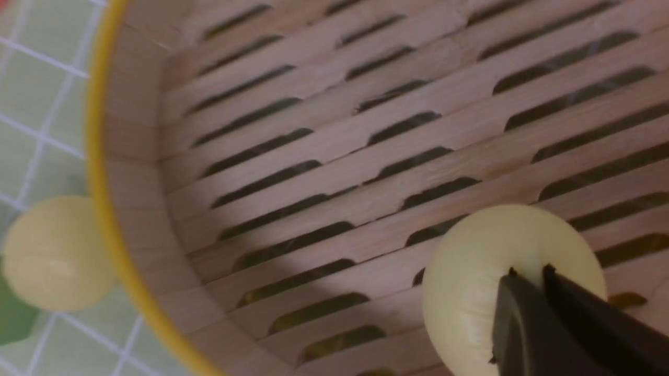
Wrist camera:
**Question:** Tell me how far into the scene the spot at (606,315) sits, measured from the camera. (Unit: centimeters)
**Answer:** about 9.0 centimeters

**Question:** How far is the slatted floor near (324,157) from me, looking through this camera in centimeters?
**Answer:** about 19.1 centimeters

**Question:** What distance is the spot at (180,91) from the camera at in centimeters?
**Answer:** about 20.7 centimeters

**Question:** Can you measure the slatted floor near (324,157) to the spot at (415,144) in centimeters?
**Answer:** about 3.7 centimeters

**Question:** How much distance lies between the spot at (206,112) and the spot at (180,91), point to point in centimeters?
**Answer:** about 1.5 centimeters

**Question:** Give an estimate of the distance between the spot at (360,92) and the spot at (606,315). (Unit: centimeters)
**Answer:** about 12.6 centimeters

